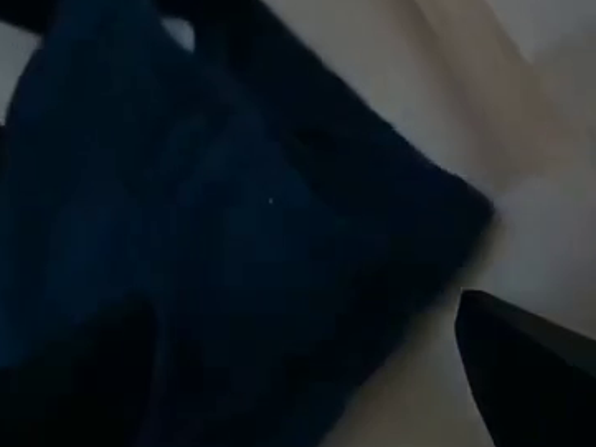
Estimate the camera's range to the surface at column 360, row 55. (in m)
0.141 meters
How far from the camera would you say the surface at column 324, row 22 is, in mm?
148 millimeters
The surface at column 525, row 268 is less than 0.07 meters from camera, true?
No
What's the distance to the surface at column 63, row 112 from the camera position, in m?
0.156 meters
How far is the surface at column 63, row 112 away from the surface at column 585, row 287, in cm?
14.3 centimeters
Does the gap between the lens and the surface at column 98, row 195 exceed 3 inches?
Yes
